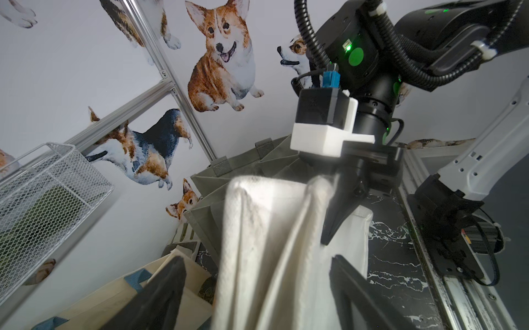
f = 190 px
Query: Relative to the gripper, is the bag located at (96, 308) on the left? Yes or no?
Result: Yes
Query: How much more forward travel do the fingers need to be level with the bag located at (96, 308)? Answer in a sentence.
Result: To be level with the bag located at (96, 308), the gripper must still advance 124 mm.
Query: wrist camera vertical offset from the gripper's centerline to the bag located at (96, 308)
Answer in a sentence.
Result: To bring the jaws onto the bag located at (96, 308) vertically in the wrist view, the gripper should travel 289 mm down.
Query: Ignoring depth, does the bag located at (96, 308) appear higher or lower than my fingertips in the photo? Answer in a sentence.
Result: The bag located at (96, 308) is lower in the photo.
